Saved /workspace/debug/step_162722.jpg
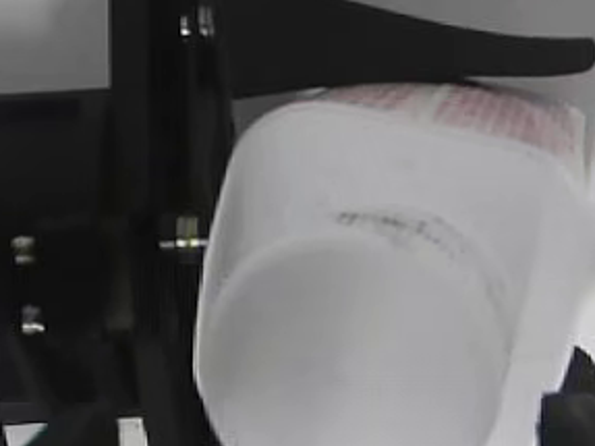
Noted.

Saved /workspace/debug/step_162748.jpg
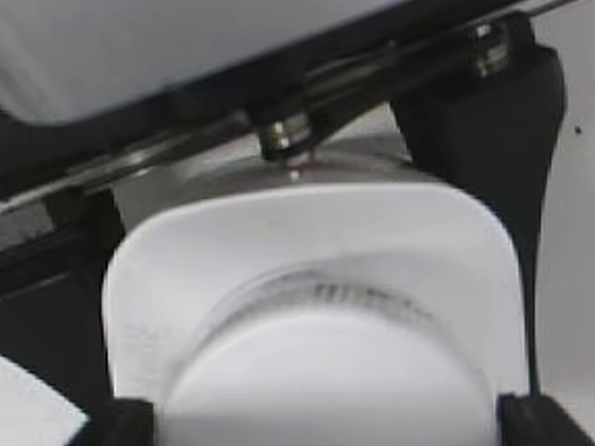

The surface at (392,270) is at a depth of 135 millimeters.
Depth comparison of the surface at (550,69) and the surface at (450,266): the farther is the surface at (550,69).
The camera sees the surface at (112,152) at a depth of 166 millimeters.
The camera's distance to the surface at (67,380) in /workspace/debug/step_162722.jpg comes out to 178 millimeters.
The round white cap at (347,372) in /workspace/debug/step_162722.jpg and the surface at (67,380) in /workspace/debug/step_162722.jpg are 72 millimeters apart.
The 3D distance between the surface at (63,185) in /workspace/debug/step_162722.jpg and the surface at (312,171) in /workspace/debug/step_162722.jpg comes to 47 millimeters.
